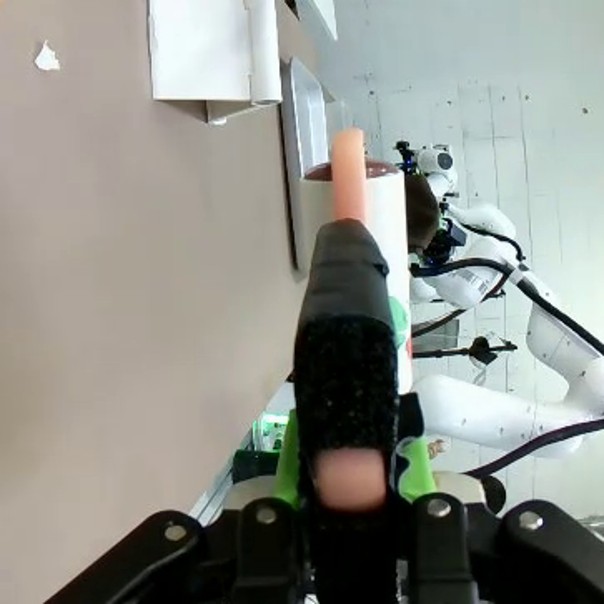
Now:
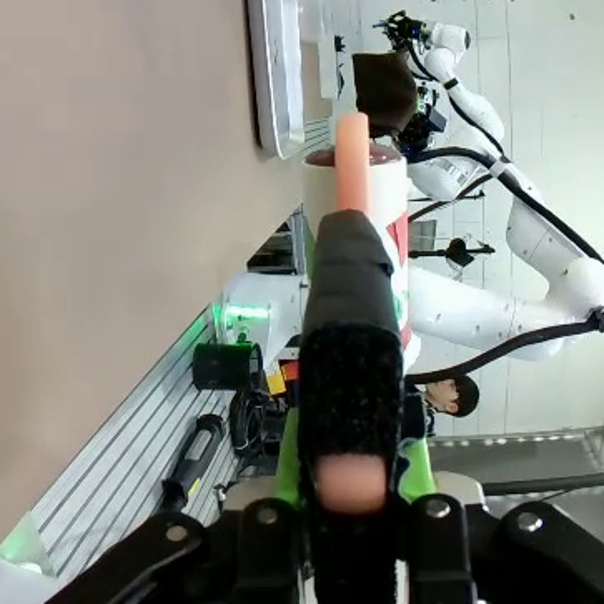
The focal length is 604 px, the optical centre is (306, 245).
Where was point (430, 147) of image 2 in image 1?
[451, 259]
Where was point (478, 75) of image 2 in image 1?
[496, 174]
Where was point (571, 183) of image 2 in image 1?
[590, 276]
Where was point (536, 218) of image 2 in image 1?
[554, 323]
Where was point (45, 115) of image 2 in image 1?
[132, 274]
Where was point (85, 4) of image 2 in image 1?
[157, 170]
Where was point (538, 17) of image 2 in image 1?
[552, 114]
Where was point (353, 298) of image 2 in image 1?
on the gripper
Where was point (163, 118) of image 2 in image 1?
[219, 261]
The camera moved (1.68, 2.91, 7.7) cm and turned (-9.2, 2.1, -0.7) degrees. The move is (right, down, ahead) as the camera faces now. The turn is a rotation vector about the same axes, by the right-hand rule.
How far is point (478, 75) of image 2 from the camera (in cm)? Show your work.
Same point in image 1: (496, 174)
Lens distortion: too large to triangulate
Estimated depth ≈ 383.6 cm
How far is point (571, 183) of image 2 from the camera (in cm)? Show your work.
Same point in image 1: (590, 276)
Lens distortion: too large to triangulate
Estimated depth ≈ 379.7 cm
